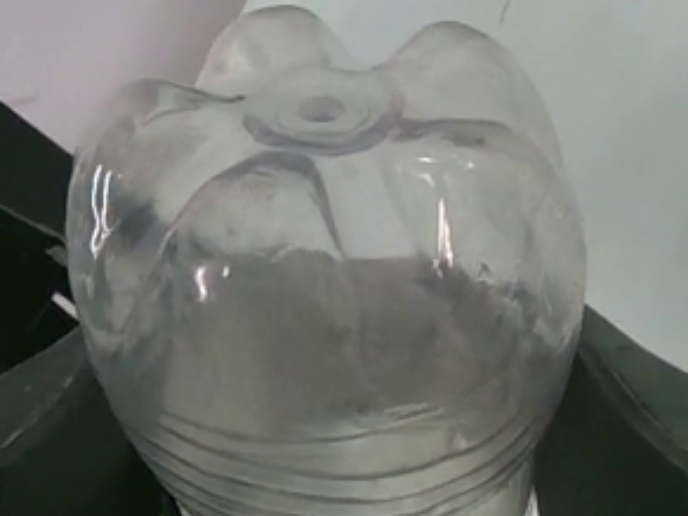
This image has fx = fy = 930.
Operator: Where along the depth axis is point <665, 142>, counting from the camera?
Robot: Around 403mm.
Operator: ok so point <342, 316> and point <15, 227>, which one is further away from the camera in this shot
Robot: Point <15, 227>.
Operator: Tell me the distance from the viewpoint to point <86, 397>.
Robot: Around 99mm.
